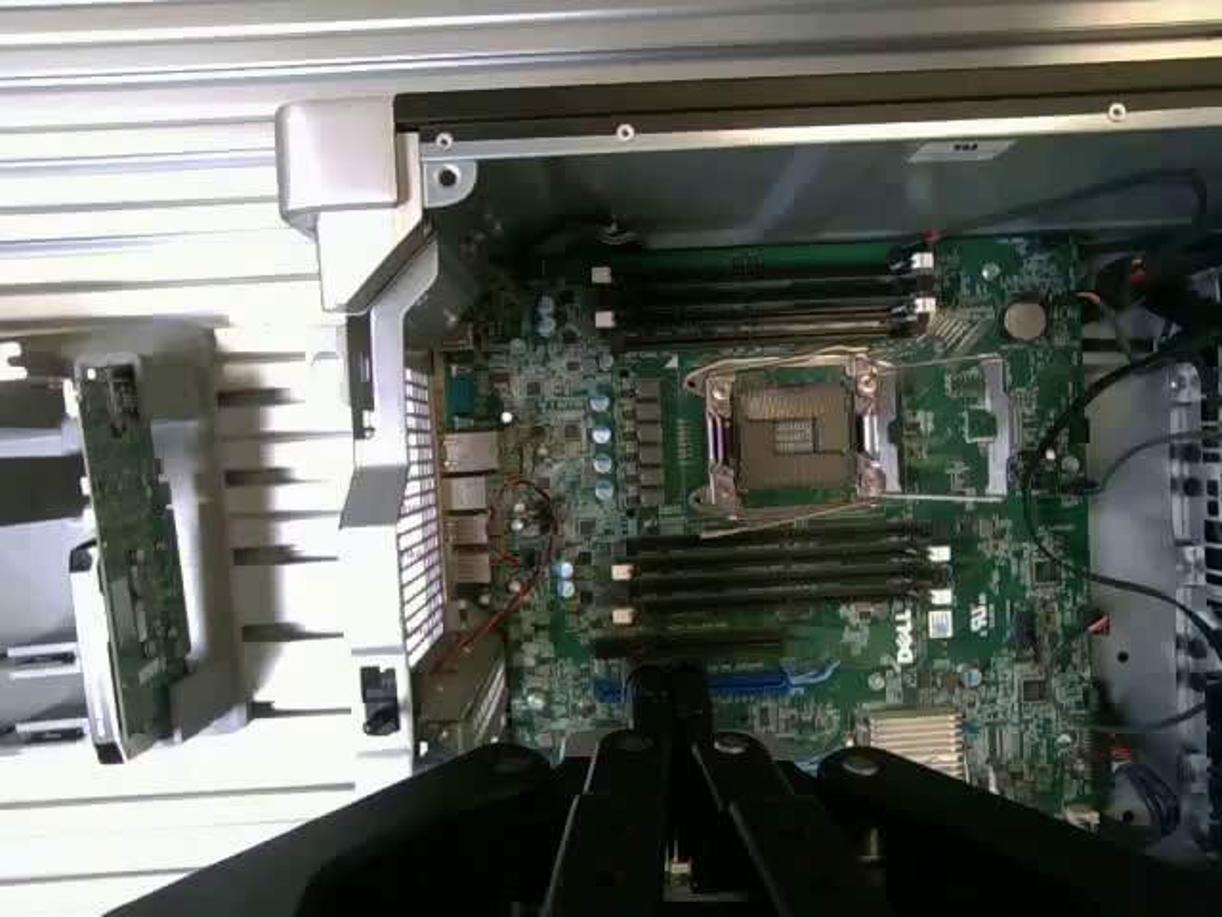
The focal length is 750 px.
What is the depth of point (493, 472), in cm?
35.6
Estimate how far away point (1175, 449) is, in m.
0.356
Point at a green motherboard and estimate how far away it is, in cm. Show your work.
Pixel: (884, 610)
Opposite edges: (471, 541), (1023, 525)
Size in pixels = sqrt((1023 - 471)^2 + (541 - 525)^2) = 552 px
Real size ≈ 26.3 cm
Distance from the camera = focal length * real size / size in pixels = 750 * 26.3 / 552 = 35.7 cm
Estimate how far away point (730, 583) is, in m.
0.358
